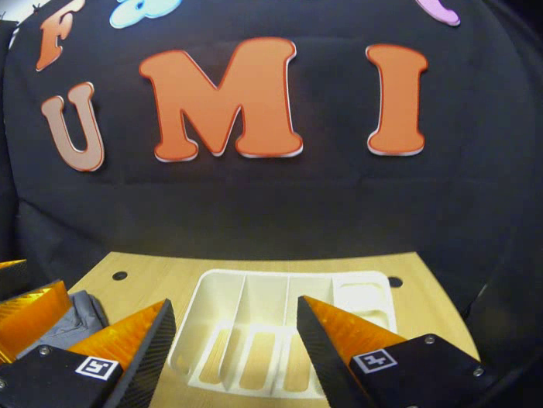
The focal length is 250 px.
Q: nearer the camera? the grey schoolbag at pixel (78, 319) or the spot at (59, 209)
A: the grey schoolbag at pixel (78, 319)
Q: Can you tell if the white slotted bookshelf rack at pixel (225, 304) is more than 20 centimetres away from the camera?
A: yes
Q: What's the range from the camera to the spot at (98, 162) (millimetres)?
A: 530 millimetres
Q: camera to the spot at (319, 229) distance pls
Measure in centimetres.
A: 61.9 centimetres
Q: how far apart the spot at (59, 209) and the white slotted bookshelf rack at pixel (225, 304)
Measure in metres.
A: 0.635 metres
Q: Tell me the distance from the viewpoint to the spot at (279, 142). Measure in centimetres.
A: 50.6 centimetres
